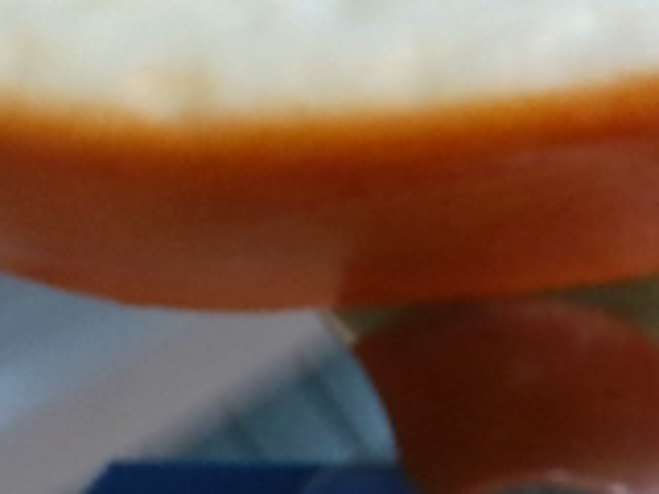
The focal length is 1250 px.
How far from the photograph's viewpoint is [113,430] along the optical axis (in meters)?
0.153

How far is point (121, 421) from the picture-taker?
0.153 metres

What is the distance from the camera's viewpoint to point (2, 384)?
0.468 feet

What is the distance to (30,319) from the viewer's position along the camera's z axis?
0.470 feet

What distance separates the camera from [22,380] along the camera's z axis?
0.470 feet

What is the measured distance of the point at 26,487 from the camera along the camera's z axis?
15.3 cm

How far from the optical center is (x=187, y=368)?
0.500 ft

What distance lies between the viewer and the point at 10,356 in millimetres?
143

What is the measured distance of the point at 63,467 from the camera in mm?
154
